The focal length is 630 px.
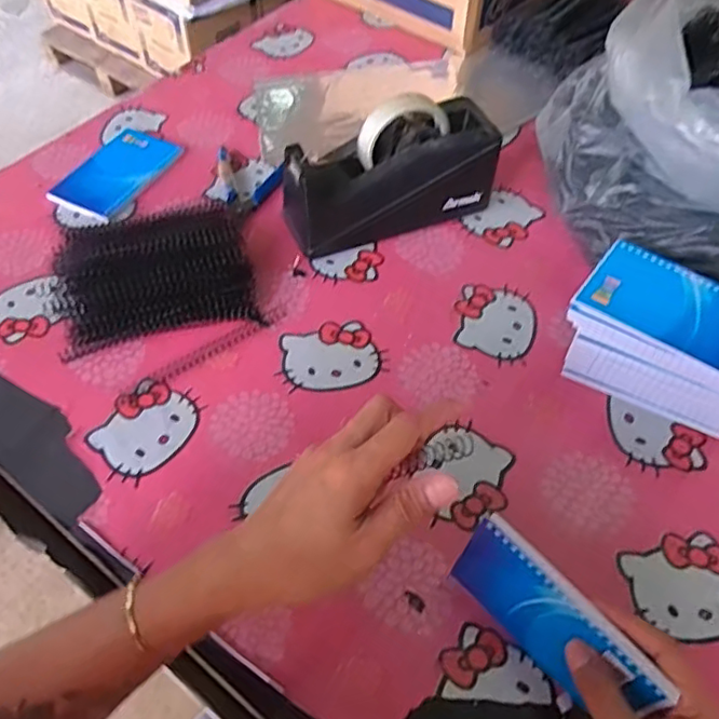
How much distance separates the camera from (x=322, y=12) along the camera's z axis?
937mm

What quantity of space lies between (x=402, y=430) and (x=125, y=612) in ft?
0.573

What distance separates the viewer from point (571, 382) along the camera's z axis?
539 millimetres

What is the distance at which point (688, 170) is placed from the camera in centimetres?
49.3

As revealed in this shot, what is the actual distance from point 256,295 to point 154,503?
20.8 centimetres

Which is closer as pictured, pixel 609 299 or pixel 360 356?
pixel 609 299

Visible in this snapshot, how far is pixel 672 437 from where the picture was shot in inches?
19.98

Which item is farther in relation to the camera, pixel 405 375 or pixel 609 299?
pixel 405 375

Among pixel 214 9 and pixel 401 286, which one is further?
pixel 214 9

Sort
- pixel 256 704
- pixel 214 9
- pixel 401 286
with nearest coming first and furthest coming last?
pixel 256 704 → pixel 401 286 → pixel 214 9

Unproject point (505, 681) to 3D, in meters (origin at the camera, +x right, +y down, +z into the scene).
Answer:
(0.093, 0.206, 0.404)

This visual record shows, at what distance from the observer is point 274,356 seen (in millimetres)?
552

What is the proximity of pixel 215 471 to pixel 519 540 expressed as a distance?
236 millimetres

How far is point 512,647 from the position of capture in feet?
1.367

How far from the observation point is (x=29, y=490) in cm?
47.5

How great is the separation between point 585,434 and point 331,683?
0.887ft

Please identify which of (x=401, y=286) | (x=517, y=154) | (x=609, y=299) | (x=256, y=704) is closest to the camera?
(x=256, y=704)

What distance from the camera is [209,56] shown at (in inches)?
33.64

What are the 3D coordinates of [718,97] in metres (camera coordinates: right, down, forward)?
(0.268, -0.196, 0.473)

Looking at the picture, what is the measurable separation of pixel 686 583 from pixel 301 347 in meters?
0.346

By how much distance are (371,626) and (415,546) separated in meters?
0.063

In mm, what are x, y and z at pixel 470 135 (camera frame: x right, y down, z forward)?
(103, -209, 589)

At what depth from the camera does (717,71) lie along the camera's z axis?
51.4 cm
